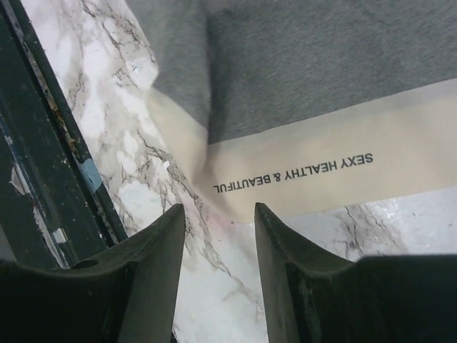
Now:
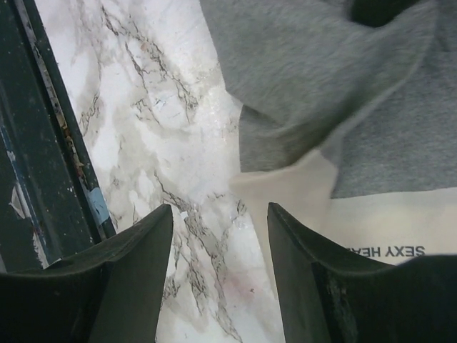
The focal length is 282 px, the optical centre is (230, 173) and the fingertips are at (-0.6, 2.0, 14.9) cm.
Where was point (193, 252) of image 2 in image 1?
[178, 197]
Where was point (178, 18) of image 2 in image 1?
out of view
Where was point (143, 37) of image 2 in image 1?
[116, 15]
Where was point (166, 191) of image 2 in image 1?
[149, 146]
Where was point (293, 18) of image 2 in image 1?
out of view
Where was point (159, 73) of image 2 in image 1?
[133, 44]
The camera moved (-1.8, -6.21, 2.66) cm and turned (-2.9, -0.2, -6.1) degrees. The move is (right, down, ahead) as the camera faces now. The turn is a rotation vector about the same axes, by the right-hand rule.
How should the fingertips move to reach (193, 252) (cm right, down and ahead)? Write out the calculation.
In image 1: (178, 197)
Lens distortion: small
With the camera's turn undone = (178, 197) rotated by (2.9, 0.2, 6.1) degrees = (178, 177)
Shift in y = 177 - 252 = -75 px
Pixels from centre = 177 - 173 = 4 px
Depth = (focal length * move down - pixels from centre * move ahead) / shift = (282 * (-6.21) - 4 * 2.66) / (-75) = (-1751.22 - 10.64) / (-75) = -1761.86 / (-75) = 23.5 cm
Right of the camera = (x - centre x) * depth / focal length = (193 - 230) * 23.5 / 282 = -3.1 cm
Down from the camera = (y - centre y) * depth / focal length = (252 - 173) * 23.5 / 282 = 6.6 cm
From the fingertips = (right, down, depth) - fingertips = (-3.1, 6.6, 23.5) - (-0.6, 2.0, 14.9) = (-2.5, 4.6, 8.6) cm
Between the fingers? no
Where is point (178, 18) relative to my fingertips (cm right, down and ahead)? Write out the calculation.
In image 1: out of view, so can't triangulate
Depth by eye: about 22.1 cm
Right of the camera: about -4.2 cm
Down from the camera: about -12.3 cm
From the fingertips = (right, down, depth) - fingertips = (-4.2, -12.3, 22.1) - (-0.6, 2.0, 14.9) = (-3.6, -14.3, 7.2) cm
Between the fingers? no
